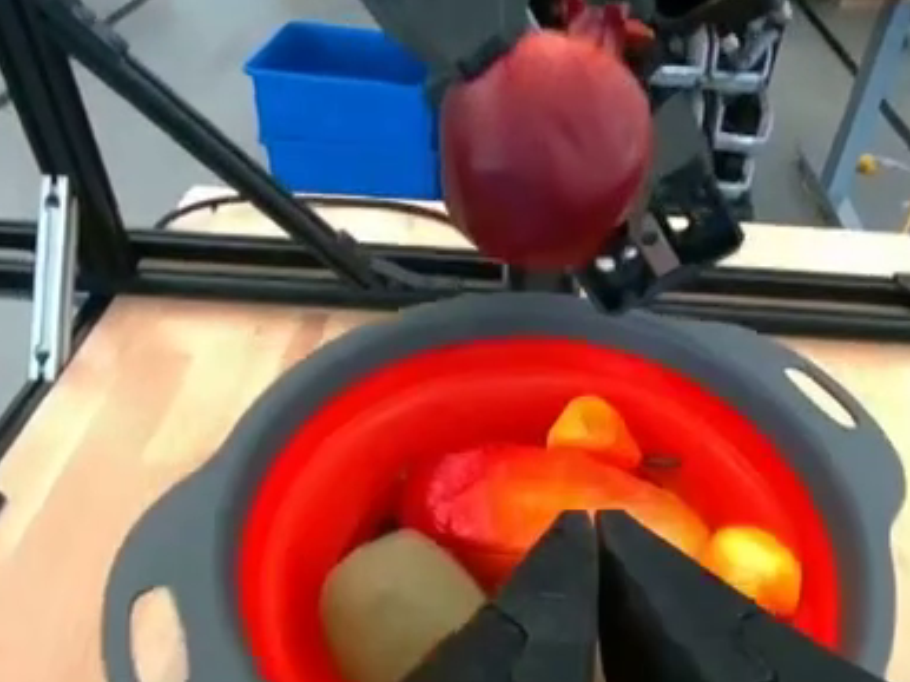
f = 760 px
I'm curious how wide the dark red pomegranate at column 548, row 114 is. Roughly is fine. 46 mm
depth of the small orange ball at column 583, row 425
Roughly is fine. 285 mm
What's the depth to the dark red pomegranate at column 548, row 114? Roughly is fine. 149 mm
